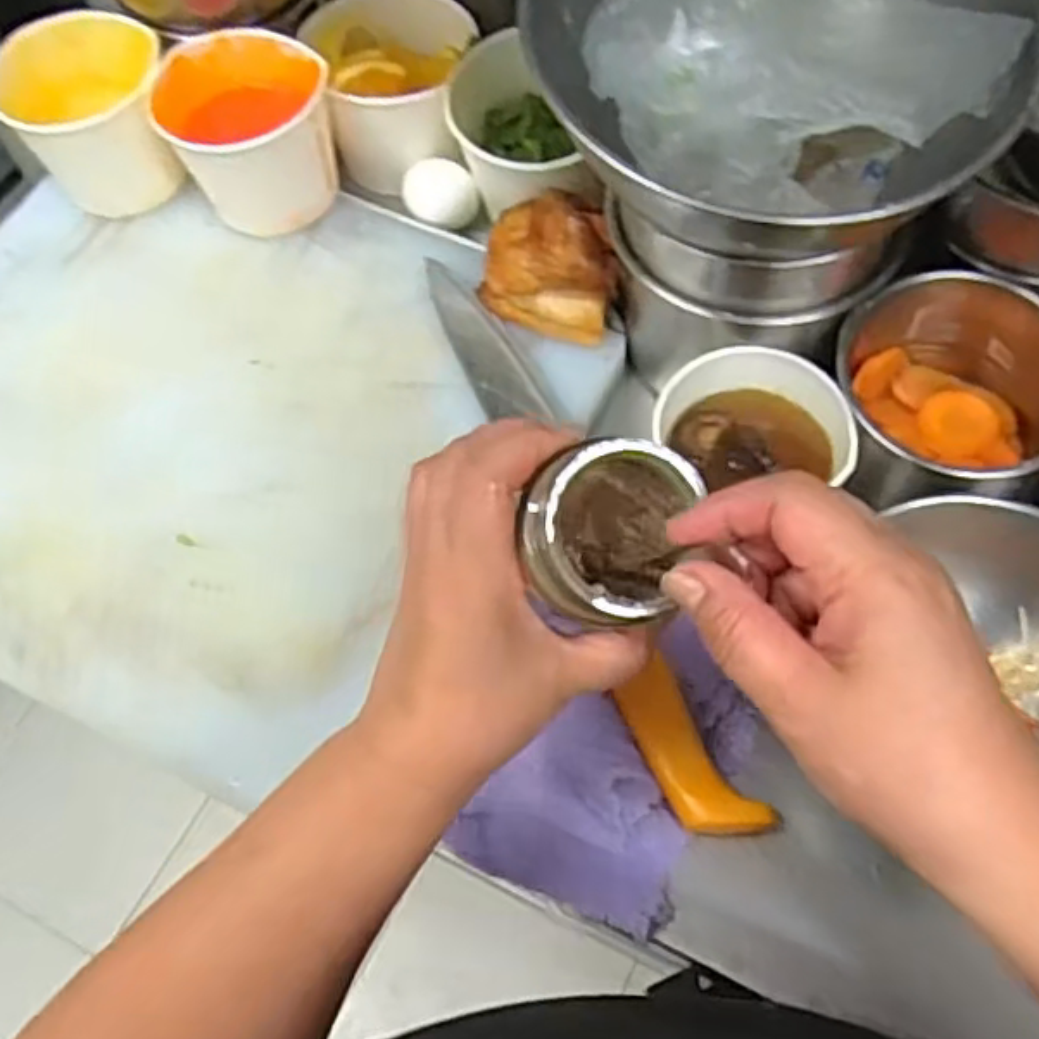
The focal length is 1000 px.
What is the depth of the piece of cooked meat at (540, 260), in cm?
56.8
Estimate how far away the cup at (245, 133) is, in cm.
59.6
